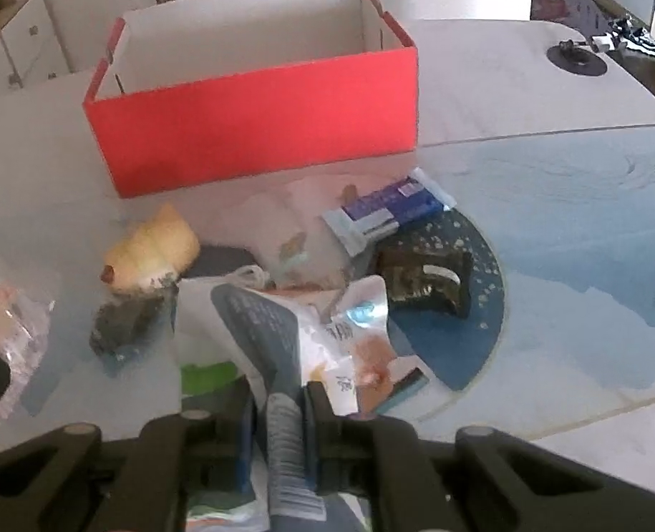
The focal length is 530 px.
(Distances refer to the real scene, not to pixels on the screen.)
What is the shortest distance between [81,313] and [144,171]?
146 millimetres

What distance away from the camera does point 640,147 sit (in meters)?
0.429

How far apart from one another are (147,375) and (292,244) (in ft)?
0.458

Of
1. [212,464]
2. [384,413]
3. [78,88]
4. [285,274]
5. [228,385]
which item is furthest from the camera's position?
[78,88]

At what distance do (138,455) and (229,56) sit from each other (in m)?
0.559

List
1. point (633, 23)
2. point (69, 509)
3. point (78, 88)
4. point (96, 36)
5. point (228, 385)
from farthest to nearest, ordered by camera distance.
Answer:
1. point (633, 23)
2. point (96, 36)
3. point (78, 88)
4. point (228, 385)
5. point (69, 509)

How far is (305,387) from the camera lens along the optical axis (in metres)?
0.124

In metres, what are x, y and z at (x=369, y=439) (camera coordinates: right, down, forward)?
(0.008, 0.032, 0.094)

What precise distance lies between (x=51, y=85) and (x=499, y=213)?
23.82 inches

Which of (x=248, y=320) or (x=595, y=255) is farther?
(x=595, y=255)

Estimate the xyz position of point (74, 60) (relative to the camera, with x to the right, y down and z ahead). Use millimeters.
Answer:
(-631, -529, 1173)

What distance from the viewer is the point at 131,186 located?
0.450 m

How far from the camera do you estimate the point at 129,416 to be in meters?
0.299

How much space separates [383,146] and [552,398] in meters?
0.240

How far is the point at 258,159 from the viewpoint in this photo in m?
0.442

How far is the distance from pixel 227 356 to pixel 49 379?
259 millimetres

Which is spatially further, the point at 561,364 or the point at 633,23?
the point at 633,23

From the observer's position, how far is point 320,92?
38.7cm

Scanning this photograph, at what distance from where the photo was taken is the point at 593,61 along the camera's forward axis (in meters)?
0.537

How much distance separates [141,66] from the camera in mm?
560

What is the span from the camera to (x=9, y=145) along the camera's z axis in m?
0.547

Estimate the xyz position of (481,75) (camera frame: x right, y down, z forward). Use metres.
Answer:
(0.166, -0.200, 0.524)
